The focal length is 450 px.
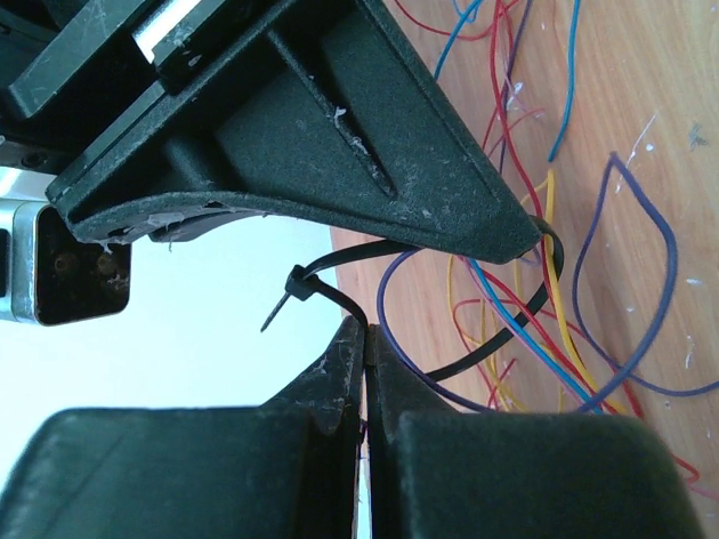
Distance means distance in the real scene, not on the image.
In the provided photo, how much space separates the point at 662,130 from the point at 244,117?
0.16 metres

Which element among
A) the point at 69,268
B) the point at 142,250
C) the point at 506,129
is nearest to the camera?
the point at 69,268

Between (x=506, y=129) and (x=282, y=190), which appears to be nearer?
(x=282, y=190)

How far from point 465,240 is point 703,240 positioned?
11.7 cm

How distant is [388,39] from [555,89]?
0.517 feet

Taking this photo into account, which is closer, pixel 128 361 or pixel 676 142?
pixel 676 142

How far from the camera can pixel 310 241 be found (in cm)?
65.7

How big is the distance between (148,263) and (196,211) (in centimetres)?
53.0

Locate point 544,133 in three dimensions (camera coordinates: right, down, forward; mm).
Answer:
(95, -70, 227)

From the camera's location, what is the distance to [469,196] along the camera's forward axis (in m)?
0.10

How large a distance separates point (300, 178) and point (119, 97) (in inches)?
2.03

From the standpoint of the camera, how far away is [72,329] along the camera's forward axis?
0.55 meters

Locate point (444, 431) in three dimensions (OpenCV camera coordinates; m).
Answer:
(0.006, 0.012, 0.033)

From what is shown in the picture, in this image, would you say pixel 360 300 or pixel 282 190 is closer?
pixel 282 190

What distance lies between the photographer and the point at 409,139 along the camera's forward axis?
9.7 centimetres

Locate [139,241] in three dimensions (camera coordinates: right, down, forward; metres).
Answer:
(-0.293, -0.037, 0.595)

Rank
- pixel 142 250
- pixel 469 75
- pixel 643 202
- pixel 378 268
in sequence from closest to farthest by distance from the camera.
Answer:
pixel 643 202 → pixel 469 75 → pixel 378 268 → pixel 142 250

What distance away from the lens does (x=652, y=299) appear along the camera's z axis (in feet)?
0.58

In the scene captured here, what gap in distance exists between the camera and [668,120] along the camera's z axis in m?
0.17

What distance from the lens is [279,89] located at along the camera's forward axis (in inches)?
4.07

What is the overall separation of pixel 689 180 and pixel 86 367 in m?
0.61

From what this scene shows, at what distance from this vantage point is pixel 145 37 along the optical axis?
0.320 ft

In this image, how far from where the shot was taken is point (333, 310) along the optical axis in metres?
0.64
